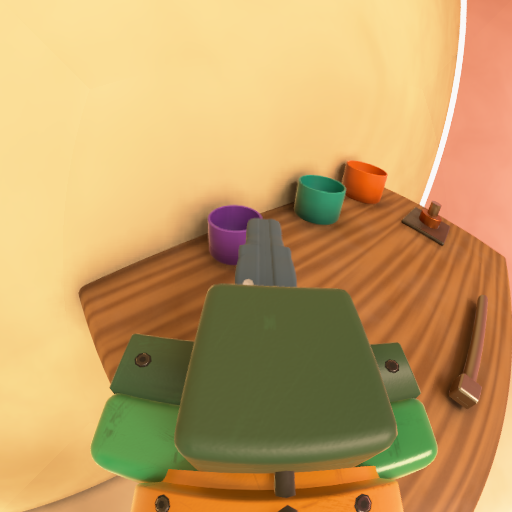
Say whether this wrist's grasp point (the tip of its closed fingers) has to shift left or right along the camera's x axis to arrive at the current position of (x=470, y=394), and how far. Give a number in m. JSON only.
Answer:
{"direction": "right", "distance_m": 0.169}

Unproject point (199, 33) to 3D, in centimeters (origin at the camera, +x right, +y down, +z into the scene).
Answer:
(-5.3, -20.8, 15.9)

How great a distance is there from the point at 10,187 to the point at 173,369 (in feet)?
0.68

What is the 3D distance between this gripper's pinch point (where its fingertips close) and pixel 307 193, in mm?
184

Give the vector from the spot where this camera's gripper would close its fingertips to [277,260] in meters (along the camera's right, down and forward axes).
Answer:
(0.005, 0.020, -0.049)

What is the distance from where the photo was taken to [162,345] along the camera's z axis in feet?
0.20

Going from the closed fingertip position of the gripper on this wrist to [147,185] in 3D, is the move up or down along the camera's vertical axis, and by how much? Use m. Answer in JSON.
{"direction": "up", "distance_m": 0.051}

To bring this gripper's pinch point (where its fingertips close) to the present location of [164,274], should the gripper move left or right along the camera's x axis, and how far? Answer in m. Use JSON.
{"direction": "left", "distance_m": 0.100}

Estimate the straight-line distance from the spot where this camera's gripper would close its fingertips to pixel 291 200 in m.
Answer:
0.25

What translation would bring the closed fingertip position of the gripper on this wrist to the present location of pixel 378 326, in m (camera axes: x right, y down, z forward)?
(0.111, 0.085, 0.040)

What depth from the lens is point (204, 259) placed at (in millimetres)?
267

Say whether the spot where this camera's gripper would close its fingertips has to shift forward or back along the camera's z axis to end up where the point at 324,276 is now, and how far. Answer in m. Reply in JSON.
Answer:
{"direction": "forward", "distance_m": 0.092}

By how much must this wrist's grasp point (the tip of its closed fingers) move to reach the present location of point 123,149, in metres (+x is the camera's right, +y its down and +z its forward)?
(-0.123, -0.077, 0.015)

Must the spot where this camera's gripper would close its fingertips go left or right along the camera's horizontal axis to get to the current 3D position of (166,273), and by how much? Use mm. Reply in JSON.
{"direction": "left", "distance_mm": 98}

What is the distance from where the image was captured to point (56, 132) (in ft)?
0.43

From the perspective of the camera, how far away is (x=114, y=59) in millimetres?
130

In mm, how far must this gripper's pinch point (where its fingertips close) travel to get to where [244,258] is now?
53

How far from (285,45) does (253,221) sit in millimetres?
247

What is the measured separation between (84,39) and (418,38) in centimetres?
84.0

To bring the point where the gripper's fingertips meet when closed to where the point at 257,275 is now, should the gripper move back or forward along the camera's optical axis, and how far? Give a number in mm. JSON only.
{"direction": "back", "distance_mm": 61}
